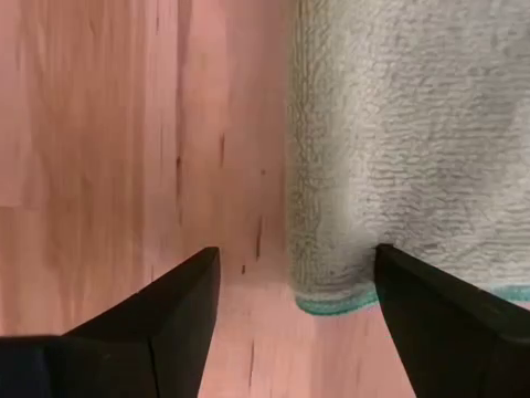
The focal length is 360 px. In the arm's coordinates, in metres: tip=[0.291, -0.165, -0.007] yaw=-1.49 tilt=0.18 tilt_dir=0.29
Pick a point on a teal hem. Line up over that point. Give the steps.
Teal hem: pixel (529, 293)
Where the gripper would land: (298, 258)
Error right in the picture ≈ 0.074 m
Error up in the picture ≈ -0.012 m
Picture right, in the arm's axes = (cos(yaw), sin(yaw)) = (cos(-1.49), sin(-1.49)) = (0.081, -0.997)
Picture up, in the arm's axes = (-sin(yaw), cos(yaw)) = (0.997, 0.081)
Move = error right · picture right + error up · picture up = 0.074 · (0.081, -0.997) + (-0.012) · (0.997, 0.081) = (-0.006, -0.075) m
Target = tip + move = (0.291, -0.165) + (-0.006, -0.075) = (0.285, -0.240) m
Distance to move = √((-0.006)² + (-0.075)²) = 0.075 m
Lined up to begin with (within 0.02 m)? 0.075 ≥ 0.02, so no
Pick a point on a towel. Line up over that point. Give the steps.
Towel: pixel (451, 137)
Where the gripper would land: (298, 258)
Error right in the picture ≈ 0.043 m
Error up in the picture ≈ 0.037 m
Picture right, in the arm's axes = (cos(yaw), sin(yaw)) = (cos(-1.49), sin(-1.49)) = (0.081, -0.997)
Picture up, in the arm's axes = (-sin(yaw), cos(yaw)) = (0.997, 0.081)
Move = error right · picture right + error up · picture up = 0.043 · (0.081, -0.997) + 0.037 · (0.997, 0.081) = (0.040, -0.040) m
Target = tip + move = (0.291, -0.165) + (0.040, -0.040) = (0.331, -0.205) m
Distance to move = √(0.040² + (-0.040)²) = 0.057 m
Lined up to begin with (within 0.02 m)? 0.057 ≥ 0.02, so no
